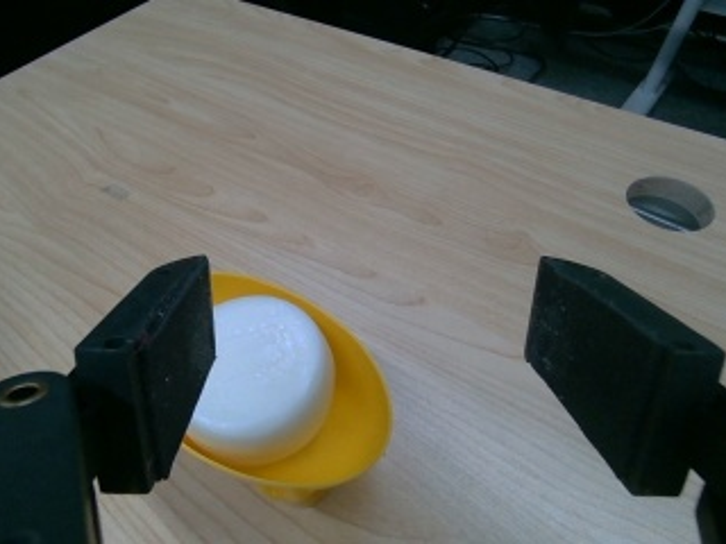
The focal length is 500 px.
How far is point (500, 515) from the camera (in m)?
0.206
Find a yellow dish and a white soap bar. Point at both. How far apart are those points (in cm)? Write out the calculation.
Yellow dish: pixel (343, 452), depth ≈ 18.4 cm
White soap bar: pixel (266, 397), depth ≈ 17.9 cm
Difference across the image ≈ 3.5 cm
Depth difference = 18.4 − 17.9 = 0.5 cm
Distance = √(difference across the image² + depth difference²) = √(3.5² + 0.5²) = 3.5 cm
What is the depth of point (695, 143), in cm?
34.1
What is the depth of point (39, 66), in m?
0.470
